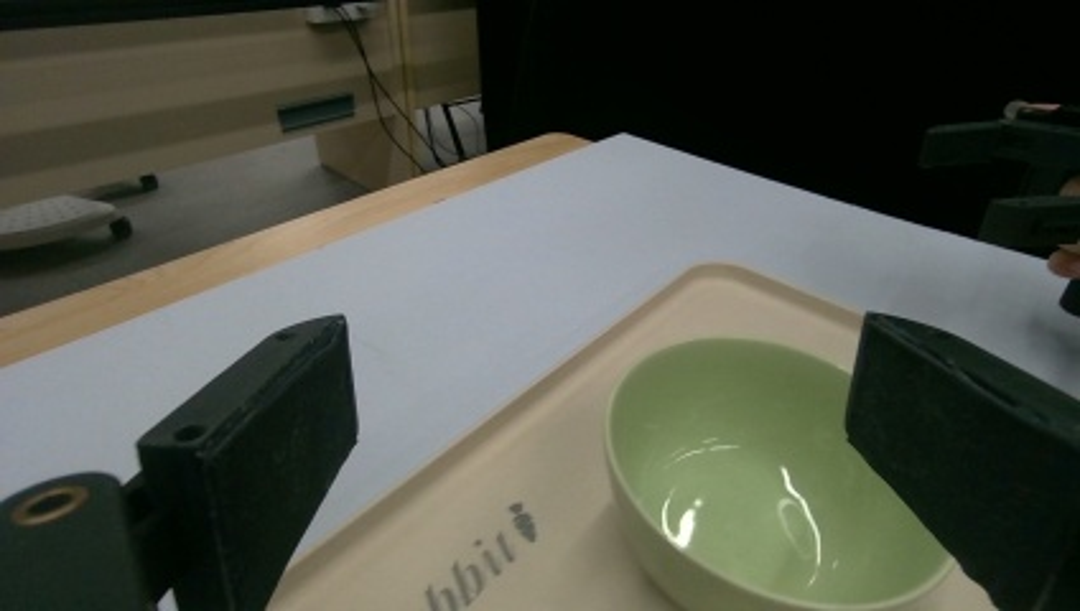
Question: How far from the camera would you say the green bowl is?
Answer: The green bowl sits about 10.0 inches away.

